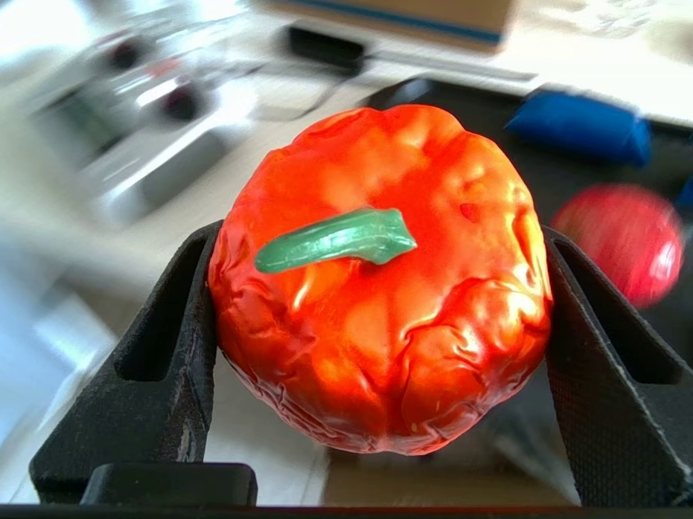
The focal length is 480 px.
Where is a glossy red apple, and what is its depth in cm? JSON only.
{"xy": [618, 220], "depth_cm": 31.3}
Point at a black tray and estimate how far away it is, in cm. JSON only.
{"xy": [559, 174], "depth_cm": 42.9}
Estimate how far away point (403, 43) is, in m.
0.535
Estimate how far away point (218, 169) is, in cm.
44.7
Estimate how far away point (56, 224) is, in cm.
40.7
